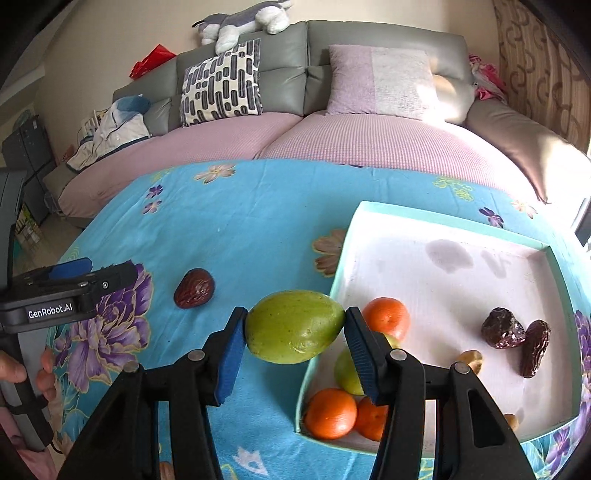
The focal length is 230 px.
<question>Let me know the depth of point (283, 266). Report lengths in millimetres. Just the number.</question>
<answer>234</answer>
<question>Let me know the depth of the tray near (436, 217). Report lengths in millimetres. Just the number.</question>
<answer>219</answer>
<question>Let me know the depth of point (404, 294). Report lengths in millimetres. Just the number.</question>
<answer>189</answer>
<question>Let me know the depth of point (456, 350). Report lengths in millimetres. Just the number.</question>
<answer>142</answer>
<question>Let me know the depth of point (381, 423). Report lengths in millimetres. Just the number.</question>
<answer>100</answer>
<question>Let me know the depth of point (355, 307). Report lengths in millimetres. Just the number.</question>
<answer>113</answer>
